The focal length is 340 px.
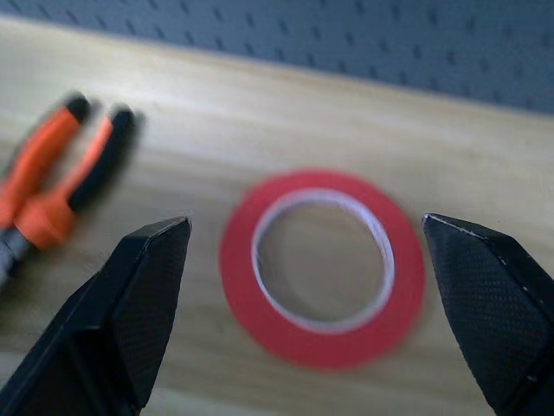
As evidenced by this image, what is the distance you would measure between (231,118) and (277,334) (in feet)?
0.497

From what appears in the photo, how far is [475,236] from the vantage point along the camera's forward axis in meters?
0.078

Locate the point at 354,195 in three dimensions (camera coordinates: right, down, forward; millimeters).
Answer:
(52, -8, 216)

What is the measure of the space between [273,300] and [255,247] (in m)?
0.032

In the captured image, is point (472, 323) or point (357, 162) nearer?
point (472, 323)

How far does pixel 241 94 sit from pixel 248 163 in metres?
0.065

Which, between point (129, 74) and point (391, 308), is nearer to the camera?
point (391, 308)

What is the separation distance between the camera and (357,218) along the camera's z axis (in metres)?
0.212

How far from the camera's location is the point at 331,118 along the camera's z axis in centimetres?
25.1

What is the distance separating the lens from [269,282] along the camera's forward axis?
18.8 cm

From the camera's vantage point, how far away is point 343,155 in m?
0.234

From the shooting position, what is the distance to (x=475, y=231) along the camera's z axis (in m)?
0.080

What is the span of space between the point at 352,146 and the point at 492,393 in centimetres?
18.8

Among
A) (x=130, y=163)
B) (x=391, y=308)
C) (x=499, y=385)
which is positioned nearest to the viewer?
(x=499, y=385)

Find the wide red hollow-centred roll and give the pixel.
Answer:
(322,264)

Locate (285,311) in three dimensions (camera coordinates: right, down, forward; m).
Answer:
(0.007, 0.054, 0.179)

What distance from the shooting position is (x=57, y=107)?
0.788 feet

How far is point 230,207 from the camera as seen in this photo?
210 millimetres
